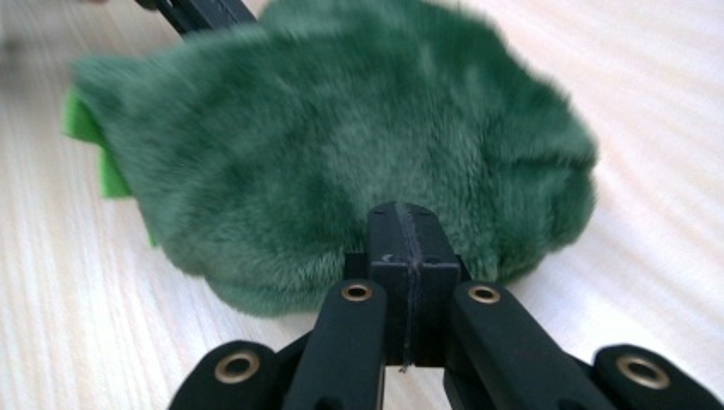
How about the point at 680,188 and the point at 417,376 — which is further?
the point at 680,188

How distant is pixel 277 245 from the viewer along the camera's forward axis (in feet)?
0.302

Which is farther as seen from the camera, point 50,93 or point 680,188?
point 50,93

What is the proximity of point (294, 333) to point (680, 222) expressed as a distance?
154mm

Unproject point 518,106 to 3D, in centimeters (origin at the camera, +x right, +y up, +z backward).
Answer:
(4.2, 2.6, -9.9)

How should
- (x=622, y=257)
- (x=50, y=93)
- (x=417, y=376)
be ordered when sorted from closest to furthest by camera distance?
(x=417, y=376)
(x=622, y=257)
(x=50, y=93)

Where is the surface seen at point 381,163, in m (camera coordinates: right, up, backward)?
(0.005, 0.010, -0.093)

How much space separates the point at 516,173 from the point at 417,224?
0.144 ft

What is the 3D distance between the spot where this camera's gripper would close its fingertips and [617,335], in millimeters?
90

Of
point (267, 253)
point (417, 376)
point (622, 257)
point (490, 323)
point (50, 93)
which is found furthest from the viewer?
point (50, 93)

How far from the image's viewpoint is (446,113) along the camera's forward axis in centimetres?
11.2

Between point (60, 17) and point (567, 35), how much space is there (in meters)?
0.352

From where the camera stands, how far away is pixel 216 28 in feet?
0.407

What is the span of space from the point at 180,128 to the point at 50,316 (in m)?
0.128

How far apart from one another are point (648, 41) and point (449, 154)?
170mm

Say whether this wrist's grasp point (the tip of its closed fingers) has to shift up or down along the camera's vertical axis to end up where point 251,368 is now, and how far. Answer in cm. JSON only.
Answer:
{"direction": "down", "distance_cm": 1.7}

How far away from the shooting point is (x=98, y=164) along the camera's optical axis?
0.198 m

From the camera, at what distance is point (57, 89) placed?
236mm

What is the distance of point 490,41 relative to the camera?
9.7 cm

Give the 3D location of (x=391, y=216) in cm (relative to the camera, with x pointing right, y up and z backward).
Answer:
(0.7, -0.3, -9.0)

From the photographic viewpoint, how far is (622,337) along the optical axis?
12.7cm

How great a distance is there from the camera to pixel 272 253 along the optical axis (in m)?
0.091

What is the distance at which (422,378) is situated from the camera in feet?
0.383

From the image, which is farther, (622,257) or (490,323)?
(622,257)

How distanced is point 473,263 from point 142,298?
13.9cm

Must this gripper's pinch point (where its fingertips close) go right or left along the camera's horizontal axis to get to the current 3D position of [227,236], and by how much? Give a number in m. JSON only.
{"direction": "left", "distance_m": 0.043}

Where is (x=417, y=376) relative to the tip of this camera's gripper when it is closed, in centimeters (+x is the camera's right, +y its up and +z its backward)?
(0.9, -4.8, -0.5)
